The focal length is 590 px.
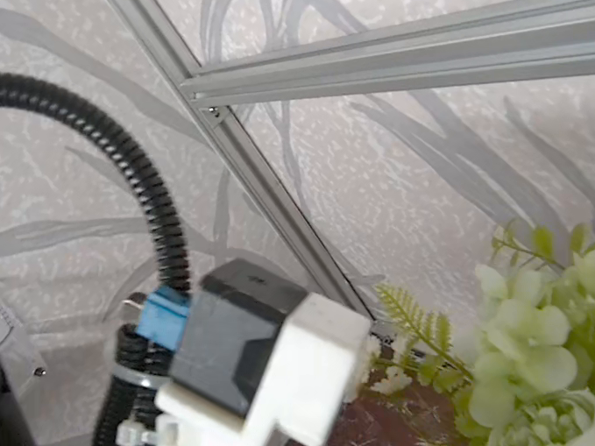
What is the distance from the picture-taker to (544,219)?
1.525 ft

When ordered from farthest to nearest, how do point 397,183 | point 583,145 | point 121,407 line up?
1. point 397,183
2. point 583,145
3. point 121,407

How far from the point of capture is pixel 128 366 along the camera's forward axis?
0.556ft

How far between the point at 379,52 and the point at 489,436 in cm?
25.3

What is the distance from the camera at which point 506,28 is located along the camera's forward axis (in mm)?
329

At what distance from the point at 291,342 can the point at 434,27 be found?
29.4cm

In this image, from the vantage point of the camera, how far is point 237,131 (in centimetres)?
70.9

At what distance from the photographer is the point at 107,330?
0.68 metres

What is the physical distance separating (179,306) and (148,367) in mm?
23

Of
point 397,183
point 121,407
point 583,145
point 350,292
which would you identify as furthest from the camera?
point 350,292

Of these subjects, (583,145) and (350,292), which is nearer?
(583,145)

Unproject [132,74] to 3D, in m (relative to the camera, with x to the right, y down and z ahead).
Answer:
(-0.182, -0.151, 0.664)

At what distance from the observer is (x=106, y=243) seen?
669mm

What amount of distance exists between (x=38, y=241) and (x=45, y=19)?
0.693 ft

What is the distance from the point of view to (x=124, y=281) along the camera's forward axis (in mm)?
684

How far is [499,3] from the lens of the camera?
0.35m

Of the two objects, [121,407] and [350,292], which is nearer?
[121,407]

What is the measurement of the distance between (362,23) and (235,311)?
35.0 cm

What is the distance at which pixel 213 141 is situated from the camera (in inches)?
28.19

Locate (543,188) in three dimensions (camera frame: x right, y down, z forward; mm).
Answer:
(184, -23, 443)

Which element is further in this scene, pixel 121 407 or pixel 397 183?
pixel 397 183

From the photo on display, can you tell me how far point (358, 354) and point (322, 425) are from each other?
0.73 inches

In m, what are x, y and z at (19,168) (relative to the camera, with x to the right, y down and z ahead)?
(-0.286, -0.050, 0.614)
